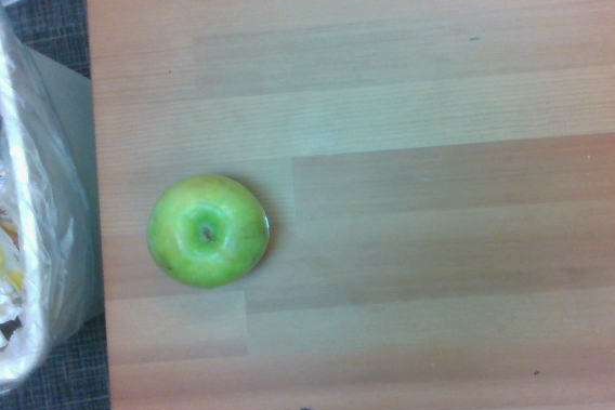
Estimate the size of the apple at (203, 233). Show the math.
True size ≈ 7.3 cm
Edges: (165, 272), (248, 189)
Size in the image = √((248 − 165)² + (272 − 189)²) = 117 px
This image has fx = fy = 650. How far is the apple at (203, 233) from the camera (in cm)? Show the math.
Depth = focal length × true size ÷ size in the image = 650 × 7.3 ÷ 117 = 40.6 cm
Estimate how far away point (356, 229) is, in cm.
44.0
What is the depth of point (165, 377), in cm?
44.1
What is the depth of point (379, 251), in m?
0.439
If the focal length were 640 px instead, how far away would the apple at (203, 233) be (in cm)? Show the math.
Depth = focal length × true size ÷ size in the image = 640 × 7.3 ÷ 117 = 39.9 cm
